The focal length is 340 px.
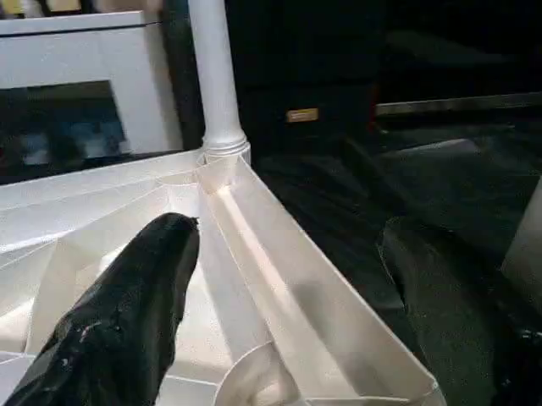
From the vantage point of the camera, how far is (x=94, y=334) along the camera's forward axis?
5.5cm

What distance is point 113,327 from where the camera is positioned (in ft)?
0.188

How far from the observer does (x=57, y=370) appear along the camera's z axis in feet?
0.164

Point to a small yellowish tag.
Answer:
(303, 115)
